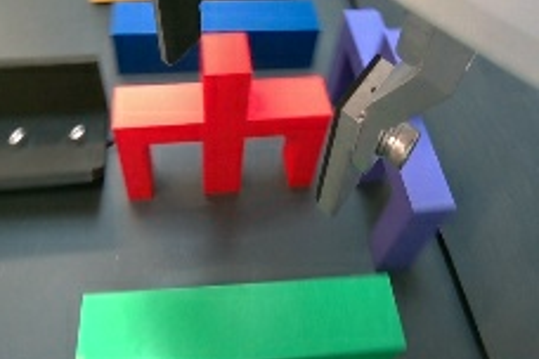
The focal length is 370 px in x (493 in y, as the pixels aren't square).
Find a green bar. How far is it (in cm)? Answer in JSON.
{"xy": [218, 334], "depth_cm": 22.3}
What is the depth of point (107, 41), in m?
0.387
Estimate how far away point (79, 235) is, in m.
0.288
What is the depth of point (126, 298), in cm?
23.0
